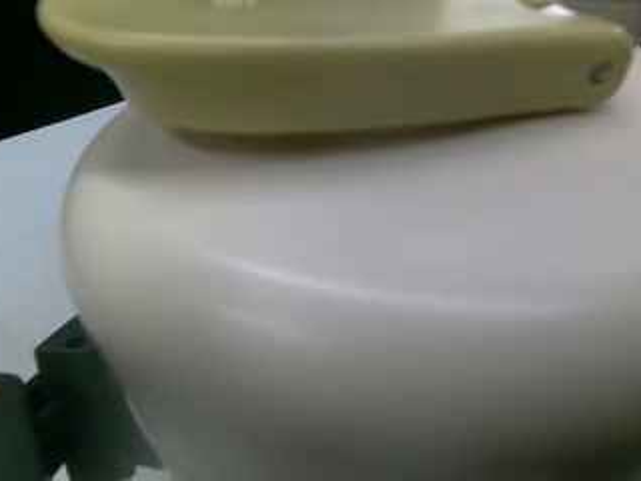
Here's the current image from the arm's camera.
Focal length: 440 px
Q1. Nearer to camera: point (55, 183), or point (83, 141)?
Options: point (83, 141) | point (55, 183)
A1. point (55, 183)

Q2. Say the depth of point (19, 323).
Options: 39.2 centimetres | 55.3 centimetres | 19.7 centimetres | 27.8 centimetres
A2. 19.7 centimetres

Q3. Estimate the distance between the camera and point (19, 221).
Options: 26.6 centimetres | 55.1 centimetres
A3. 26.6 centimetres

Q4. How far is point (55, 183) away from point (41, 167)?
Options: 7.7 centimetres | 3.6 centimetres | 0.8 centimetres | 1.6 centimetres
A4. 3.6 centimetres

Q5. quick check: point (21, 287) or point (41, 167) closer to cam?
Options: point (41, 167) | point (21, 287)
A5. point (21, 287)

